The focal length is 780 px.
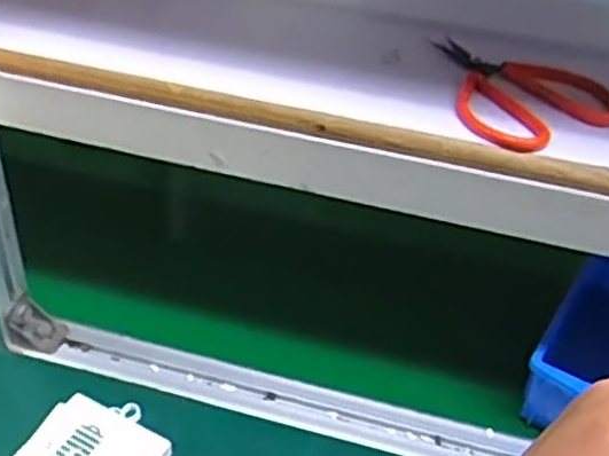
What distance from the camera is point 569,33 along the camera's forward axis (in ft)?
2.257

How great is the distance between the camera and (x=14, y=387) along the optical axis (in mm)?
549

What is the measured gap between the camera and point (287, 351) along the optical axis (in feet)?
2.050

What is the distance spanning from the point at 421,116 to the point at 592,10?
264 mm

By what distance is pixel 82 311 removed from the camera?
2.076 feet

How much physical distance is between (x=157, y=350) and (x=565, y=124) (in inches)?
13.23

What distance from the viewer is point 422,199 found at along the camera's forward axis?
18.05 inches

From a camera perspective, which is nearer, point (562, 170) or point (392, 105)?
point (562, 170)

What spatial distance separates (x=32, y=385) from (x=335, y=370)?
0.227m

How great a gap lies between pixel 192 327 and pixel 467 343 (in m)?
0.218

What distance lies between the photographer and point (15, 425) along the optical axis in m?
0.517

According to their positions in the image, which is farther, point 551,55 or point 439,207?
point 551,55

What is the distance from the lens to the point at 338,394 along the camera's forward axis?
0.570 meters

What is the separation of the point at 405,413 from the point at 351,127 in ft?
0.756

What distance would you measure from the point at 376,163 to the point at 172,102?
0.413ft

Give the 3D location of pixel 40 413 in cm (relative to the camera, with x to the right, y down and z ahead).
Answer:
(-17.9, 12.5, 52.6)

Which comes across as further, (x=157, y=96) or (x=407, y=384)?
(x=407, y=384)

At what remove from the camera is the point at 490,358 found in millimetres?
601

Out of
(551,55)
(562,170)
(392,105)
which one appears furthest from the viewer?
(551,55)

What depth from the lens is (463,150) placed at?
1.441 feet

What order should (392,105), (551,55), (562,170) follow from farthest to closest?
(551,55)
(392,105)
(562,170)

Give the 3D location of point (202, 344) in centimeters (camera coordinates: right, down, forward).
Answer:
(-8.2, 9.4, 62.8)

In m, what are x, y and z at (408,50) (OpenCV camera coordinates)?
(0.066, -0.112, 0.499)
